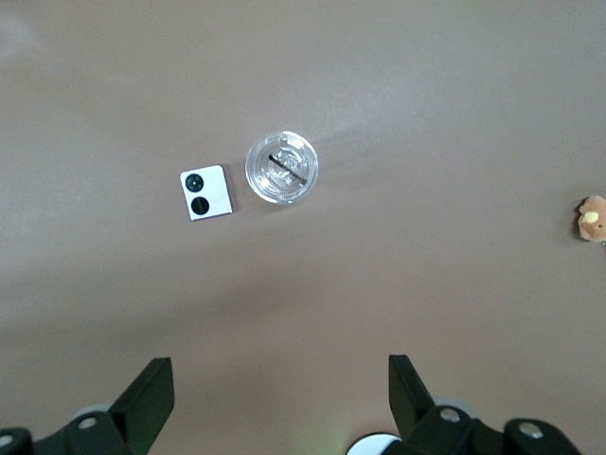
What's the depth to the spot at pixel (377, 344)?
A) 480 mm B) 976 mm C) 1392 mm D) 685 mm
D
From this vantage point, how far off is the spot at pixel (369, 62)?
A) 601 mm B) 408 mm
A
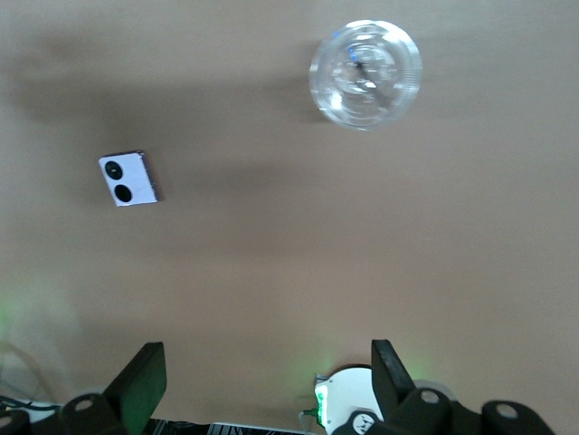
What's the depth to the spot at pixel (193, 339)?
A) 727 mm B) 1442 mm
A
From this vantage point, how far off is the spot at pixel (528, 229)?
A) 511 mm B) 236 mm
A
